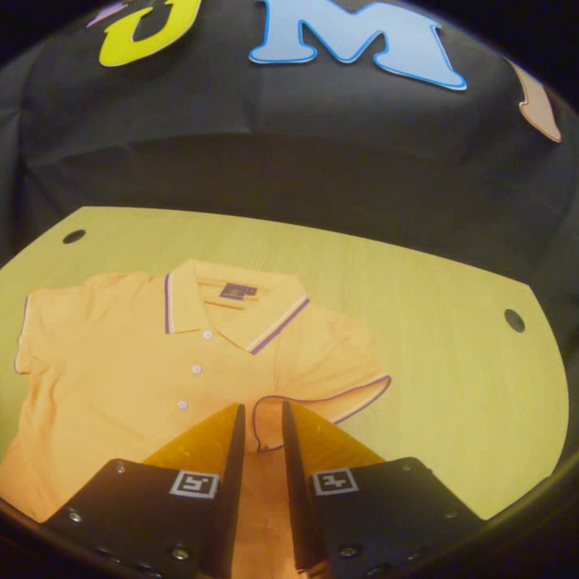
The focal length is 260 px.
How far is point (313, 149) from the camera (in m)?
0.36
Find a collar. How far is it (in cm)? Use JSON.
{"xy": [255, 326], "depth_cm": 27.4}
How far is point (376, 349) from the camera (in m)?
0.26
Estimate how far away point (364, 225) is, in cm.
44.4
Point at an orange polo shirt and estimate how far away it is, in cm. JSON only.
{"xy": [151, 348], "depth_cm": 24.4}
